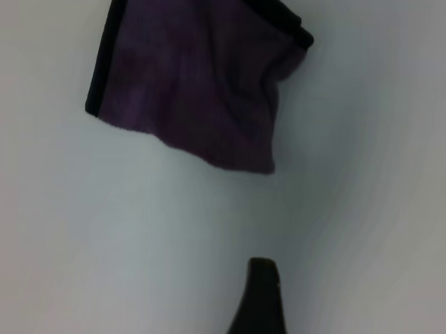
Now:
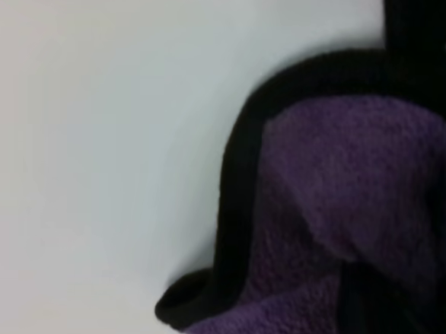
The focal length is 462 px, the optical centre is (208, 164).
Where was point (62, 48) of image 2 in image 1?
out of view
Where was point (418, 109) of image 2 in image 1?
out of view
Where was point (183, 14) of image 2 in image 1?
out of view
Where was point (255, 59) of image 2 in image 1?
out of view
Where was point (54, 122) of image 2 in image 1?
out of view
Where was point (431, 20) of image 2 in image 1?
out of view
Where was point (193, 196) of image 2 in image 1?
out of view
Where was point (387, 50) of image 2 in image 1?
out of view
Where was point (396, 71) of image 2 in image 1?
out of view
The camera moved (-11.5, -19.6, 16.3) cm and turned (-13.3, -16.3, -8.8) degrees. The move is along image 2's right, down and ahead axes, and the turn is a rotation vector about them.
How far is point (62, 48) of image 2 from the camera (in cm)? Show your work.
Same point in image 1: out of view, so can't triangulate
Depth ≈ 11.9 cm
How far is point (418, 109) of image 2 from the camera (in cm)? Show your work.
Same point in image 1: out of view, so can't triangulate
Depth ≈ 10.7 cm
